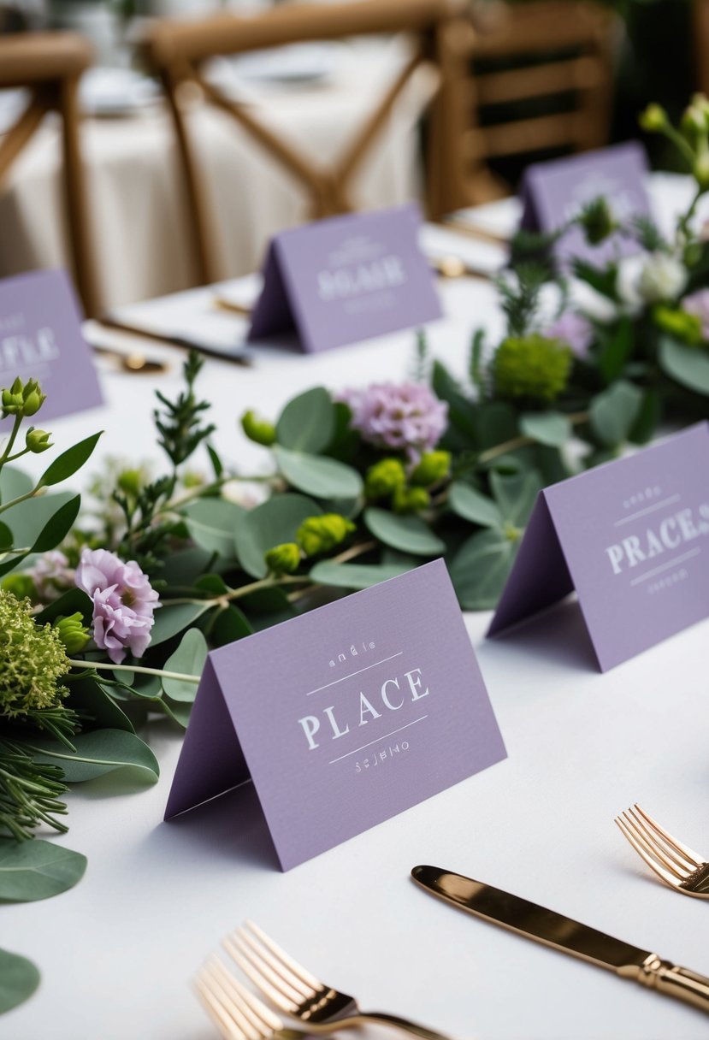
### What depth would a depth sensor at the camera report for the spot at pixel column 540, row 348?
Looks like 0.85 meters.

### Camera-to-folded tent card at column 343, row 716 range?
Estimated at 0.61 meters.

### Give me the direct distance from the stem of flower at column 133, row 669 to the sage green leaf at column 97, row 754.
It comes to 0.03 meters.

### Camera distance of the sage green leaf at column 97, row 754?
0.63 meters.

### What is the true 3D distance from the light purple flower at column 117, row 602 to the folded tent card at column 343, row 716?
Straight line: 0.09 meters.

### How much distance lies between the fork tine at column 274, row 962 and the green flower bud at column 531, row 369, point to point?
0.37 meters

